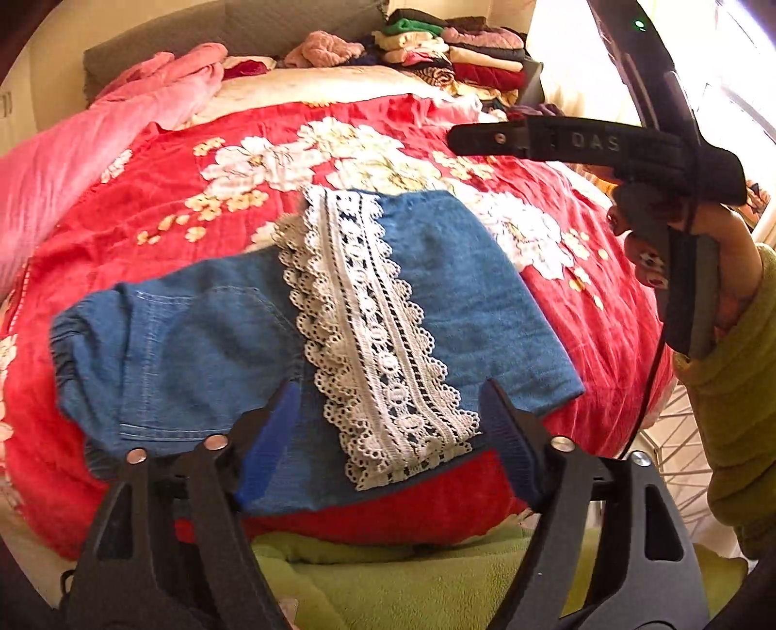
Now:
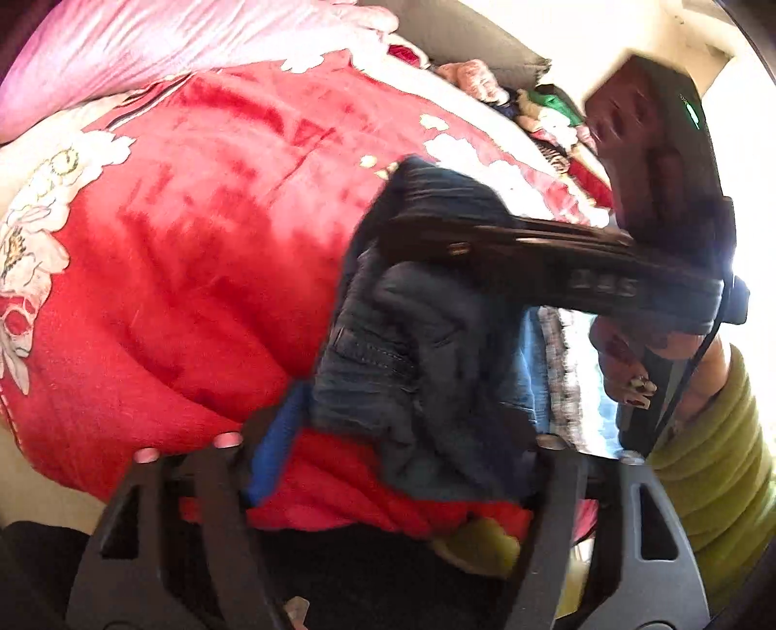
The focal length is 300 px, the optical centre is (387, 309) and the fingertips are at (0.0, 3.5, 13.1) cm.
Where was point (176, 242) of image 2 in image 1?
[42, 391]
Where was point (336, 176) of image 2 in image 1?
[115, 274]
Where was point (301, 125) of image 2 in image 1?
[97, 243]
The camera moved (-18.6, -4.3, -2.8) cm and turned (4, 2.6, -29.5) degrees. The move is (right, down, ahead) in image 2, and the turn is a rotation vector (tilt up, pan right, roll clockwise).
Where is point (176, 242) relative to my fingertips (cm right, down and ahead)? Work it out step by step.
Match in image 1: (42, 391)
Lens distortion: too large to triangulate
Depth by eye ~ 12.3 cm
Right of the camera ~ -10.8 cm
Down from the camera ~ -3.4 cm
Offset = (right, down, depth) - fingertips = (-10.8, -3.4, 12.3) - (0.0, 3.5, 13.1) = (-10.8, -6.9, -0.8) cm
Is that point where the fingertips would close? no
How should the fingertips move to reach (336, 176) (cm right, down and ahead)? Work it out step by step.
Match in image 1: (115, 274)
Lens distortion: too large to triangulate
Depth by eye ~ 22.4 cm
Right of the camera ~ -4.1 cm
Down from the camera ~ -10.8 cm
Offset = (right, down, depth) - fingertips = (-4.1, -10.8, 22.4) - (0.0, 3.5, 13.1) = (-4.1, -14.3, 9.3) cm
Is that point where the fingertips would close? no
